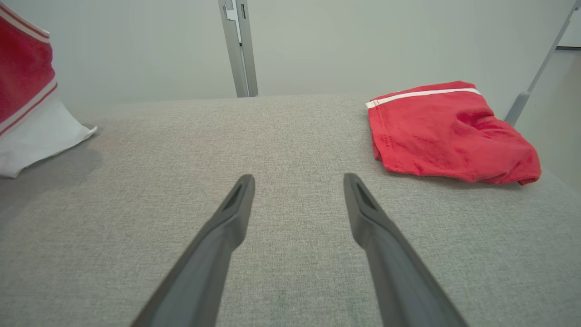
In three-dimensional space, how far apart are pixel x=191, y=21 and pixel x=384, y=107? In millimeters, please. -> About 614 millimeters, straight-line.
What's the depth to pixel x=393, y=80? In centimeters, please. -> Depth: 75 centimeters.
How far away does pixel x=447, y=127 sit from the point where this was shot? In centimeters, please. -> It's 24 centimeters away.
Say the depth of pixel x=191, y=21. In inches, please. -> Close to 25 inches.
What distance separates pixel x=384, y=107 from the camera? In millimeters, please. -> 315 millimeters.
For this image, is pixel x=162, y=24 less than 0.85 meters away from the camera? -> Yes.
